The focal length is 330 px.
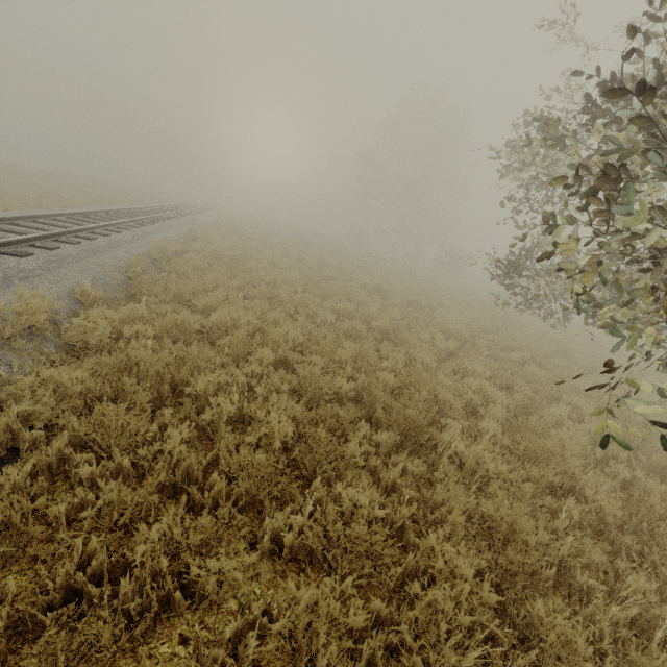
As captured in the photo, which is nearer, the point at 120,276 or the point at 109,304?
the point at 109,304

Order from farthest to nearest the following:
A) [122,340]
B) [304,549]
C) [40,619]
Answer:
[122,340]
[304,549]
[40,619]

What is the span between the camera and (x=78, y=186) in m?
27.9

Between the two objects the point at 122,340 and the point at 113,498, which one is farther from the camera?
the point at 122,340

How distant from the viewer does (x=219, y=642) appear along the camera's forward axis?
7.45 feet

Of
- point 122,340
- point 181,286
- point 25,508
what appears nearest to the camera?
point 25,508

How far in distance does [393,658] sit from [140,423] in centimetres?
316

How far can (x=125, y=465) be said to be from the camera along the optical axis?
3357 mm

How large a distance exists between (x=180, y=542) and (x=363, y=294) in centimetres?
1017

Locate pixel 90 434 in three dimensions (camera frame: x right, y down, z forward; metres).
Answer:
(-2.51, 1.04, 3.44)

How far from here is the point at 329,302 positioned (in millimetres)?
11000

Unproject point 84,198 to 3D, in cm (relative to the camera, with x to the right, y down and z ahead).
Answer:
(-1615, -877, 2167)

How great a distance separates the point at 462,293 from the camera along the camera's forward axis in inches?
817

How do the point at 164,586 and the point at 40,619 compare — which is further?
the point at 164,586

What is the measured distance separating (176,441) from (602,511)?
17.1 ft

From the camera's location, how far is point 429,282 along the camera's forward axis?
22578mm

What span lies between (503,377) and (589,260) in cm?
517

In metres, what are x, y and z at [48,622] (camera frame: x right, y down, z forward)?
(-1.50, 1.52, 1.75)

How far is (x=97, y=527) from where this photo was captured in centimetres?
288

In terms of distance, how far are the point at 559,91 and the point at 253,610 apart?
11.5 m

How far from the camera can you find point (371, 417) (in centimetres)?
541
